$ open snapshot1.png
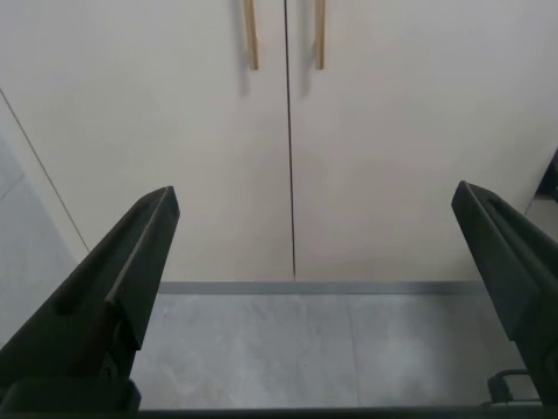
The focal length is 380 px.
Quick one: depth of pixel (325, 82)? 47.8 cm
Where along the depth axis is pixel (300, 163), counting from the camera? 55.8 cm
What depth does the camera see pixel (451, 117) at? 49.8 cm
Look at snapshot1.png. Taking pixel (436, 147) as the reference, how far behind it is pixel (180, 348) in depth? 22.1 cm
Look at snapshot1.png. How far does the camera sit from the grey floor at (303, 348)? 73.9 cm
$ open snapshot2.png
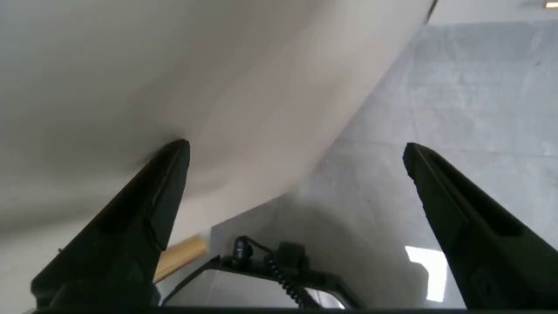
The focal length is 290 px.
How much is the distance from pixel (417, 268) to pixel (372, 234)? 11.2 cm
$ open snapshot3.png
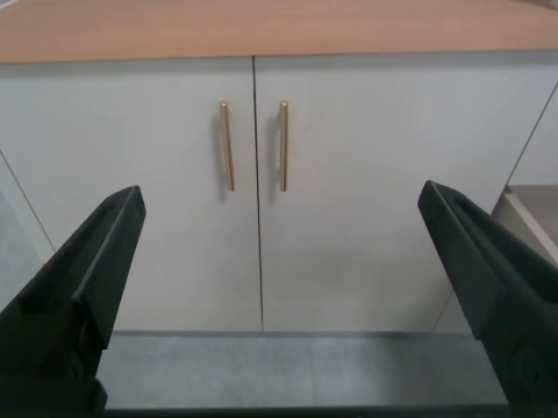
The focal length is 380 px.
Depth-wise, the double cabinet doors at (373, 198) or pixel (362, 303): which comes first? The double cabinet doors at (373, 198)
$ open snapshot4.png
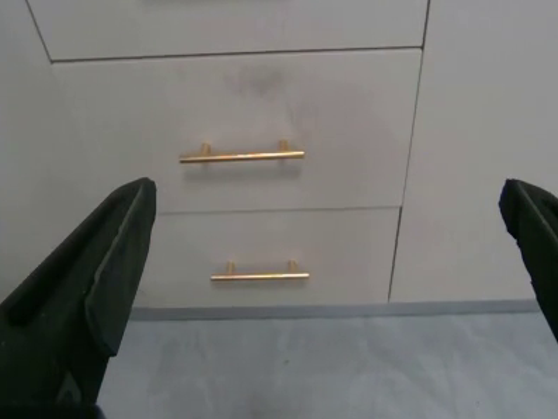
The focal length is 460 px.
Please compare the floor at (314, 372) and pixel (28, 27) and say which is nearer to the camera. Pixel (28, 27)
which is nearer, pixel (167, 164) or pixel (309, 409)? Pixel (167, 164)
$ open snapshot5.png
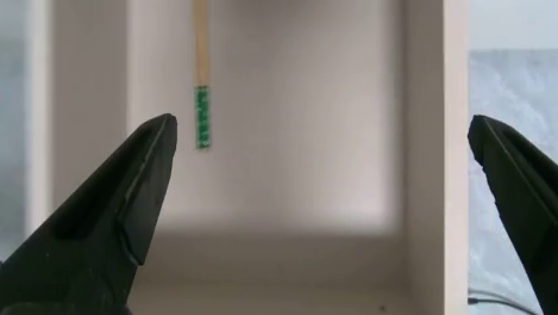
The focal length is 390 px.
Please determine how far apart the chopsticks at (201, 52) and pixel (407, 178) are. 27.4 cm
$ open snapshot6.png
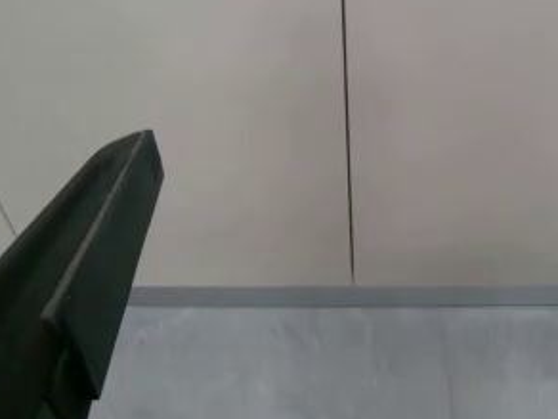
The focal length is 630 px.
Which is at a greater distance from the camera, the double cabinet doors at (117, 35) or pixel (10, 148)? Pixel (10, 148)
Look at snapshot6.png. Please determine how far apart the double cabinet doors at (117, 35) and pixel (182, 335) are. 44.3 cm
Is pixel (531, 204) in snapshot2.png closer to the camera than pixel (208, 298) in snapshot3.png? Yes
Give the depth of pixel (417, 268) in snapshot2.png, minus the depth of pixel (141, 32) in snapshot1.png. 15.3 cm
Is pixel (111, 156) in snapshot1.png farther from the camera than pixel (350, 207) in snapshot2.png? No
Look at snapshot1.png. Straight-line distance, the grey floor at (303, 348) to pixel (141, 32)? 60.7 cm
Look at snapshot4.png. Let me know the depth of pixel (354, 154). 55.4 cm
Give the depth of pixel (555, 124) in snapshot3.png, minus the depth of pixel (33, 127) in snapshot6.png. -8.2 cm
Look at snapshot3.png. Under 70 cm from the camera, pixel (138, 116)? Yes
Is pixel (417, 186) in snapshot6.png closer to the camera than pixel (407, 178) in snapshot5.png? No
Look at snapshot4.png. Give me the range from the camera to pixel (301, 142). 54.7 cm
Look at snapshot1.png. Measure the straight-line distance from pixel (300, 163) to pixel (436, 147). 19.7 cm
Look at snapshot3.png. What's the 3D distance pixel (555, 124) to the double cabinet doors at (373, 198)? 26.2 cm
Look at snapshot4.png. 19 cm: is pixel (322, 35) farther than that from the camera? Yes
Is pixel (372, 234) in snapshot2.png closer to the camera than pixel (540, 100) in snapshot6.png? No
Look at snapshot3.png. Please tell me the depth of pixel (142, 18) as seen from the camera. 54.9 cm
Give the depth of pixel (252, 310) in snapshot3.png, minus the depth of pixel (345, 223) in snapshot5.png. 34.5 cm
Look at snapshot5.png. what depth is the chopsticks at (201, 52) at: 44.6 cm
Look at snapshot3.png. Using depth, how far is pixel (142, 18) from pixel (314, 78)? 28.8 cm
